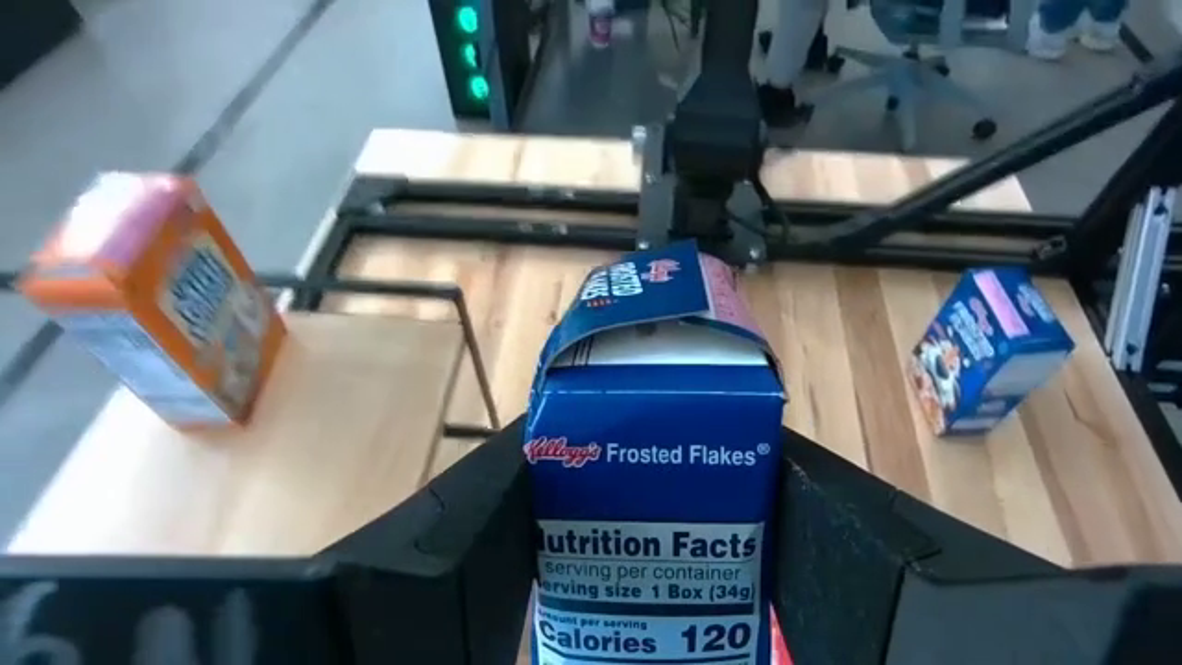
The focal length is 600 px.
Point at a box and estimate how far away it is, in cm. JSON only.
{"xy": [651, 484], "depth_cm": 8.4}
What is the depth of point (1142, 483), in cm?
45.8
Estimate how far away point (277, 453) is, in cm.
32.3
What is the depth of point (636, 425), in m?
0.081
